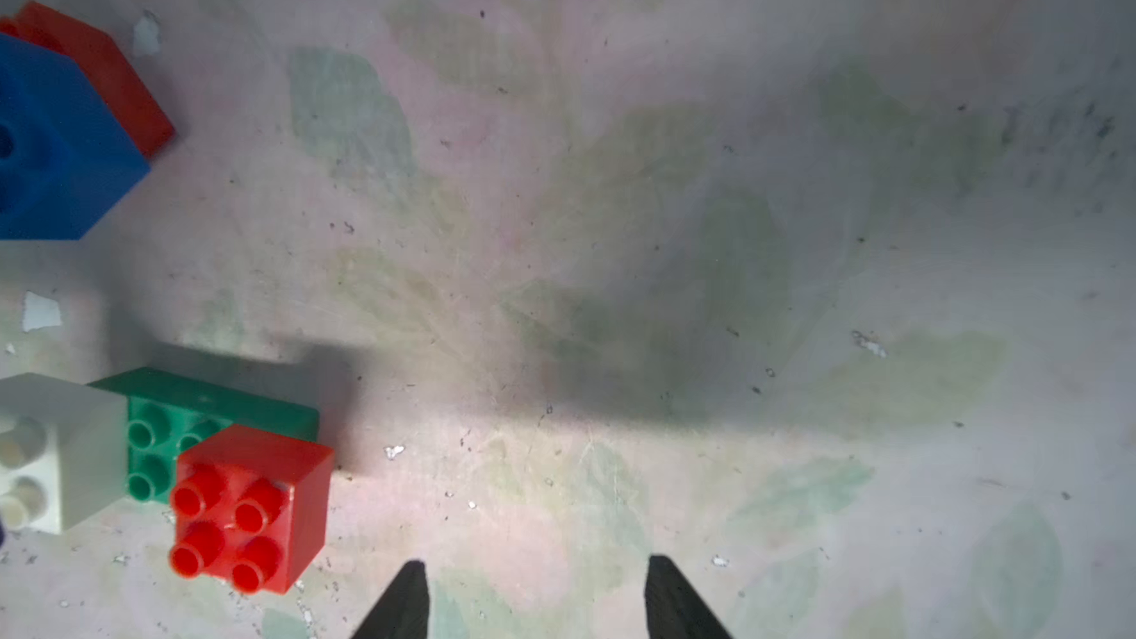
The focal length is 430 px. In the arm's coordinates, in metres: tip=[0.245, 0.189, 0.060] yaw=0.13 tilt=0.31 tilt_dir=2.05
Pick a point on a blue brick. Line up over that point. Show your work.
Blue brick: at (31, 153)
Going straight down, the gripper lands at: (545, 465)
Error right in the image ≈ -0.114 m
Error up in the image ≈ 0.084 m
Image right, in the arm's axes = (cos(yaw), sin(yaw)) = (cos(0.13), sin(0.13)) = (0.992, 0.130)
Image up, in the arm's axes = (-sin(yaw), cos(yaw)) = (-0.130, 0.992)
Move = error right × image right + error up × image up = -0.114 × (0.992, 0.130) + 0.084 × (-0.130, 0.992) = (-0.124, 0.069) m
Goal = tip + move = (0.245, 0.189) + (-0.124, 0.069) = (0.121, 0.258) m
Length of the move = √((-0.124)² + 0.069²) = 0.142 m
Lined up before moving (within 0.02 m)? 0.142 ≥ 0.02, so no
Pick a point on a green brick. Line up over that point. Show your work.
Green brick: at (181, 409)
Going straight down, the gripper lands at: (545, 465)
Error right in the image ≈ -0.107 m
Error up in the image ≈ 0.021 m
Image right, in the arm's axes = (cos(yaw), sin(yaw)) = (cos(0.13), sin(0.13)) = (0.992, 0.130)
Image up, in the arm's axes = (-sin(yaw), cos(yaw)) = (-0.130, 0.992)
Move = error right × image right + error up × image up = -0.107 × (0.992, 0.130) + 0.021 × (-0.130, 0.992) = (-0.109, 0.007) m
Goal = tip + move = (0.245, 0.189) + (-0.109, 0.007) = (0.136, 0.196) m
Length of the move = √((-0.109)² + 0.007²) = 0.109 m
Lined up before moving (within 0.02 m)? 0.109 ≥ 0.02, so no
